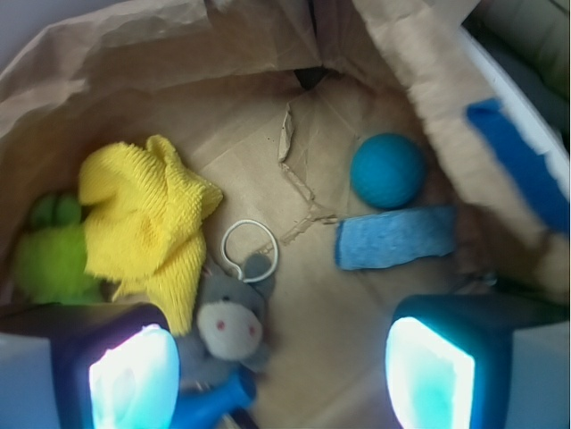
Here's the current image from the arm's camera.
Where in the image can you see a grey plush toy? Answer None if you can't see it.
(228, 324)
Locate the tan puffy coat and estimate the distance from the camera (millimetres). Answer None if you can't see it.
None
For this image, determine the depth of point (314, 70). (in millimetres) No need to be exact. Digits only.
174
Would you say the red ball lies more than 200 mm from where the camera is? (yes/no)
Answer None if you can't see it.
None
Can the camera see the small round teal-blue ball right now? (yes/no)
Yes
